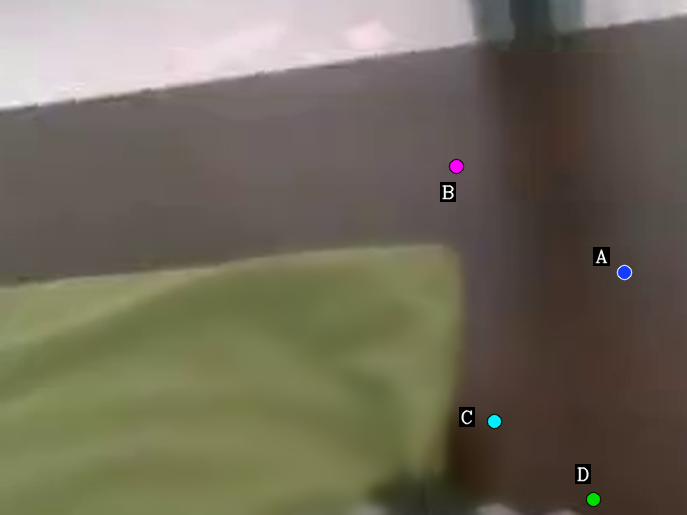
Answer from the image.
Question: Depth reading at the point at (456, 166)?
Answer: 40.4 centimetres

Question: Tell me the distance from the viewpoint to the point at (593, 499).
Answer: 20.8 centimetres

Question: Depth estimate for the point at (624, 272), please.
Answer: 29.2 centimetres

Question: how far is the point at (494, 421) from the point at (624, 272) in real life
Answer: 9.0 centimetres

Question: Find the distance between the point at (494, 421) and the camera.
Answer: 24.3 centimetres

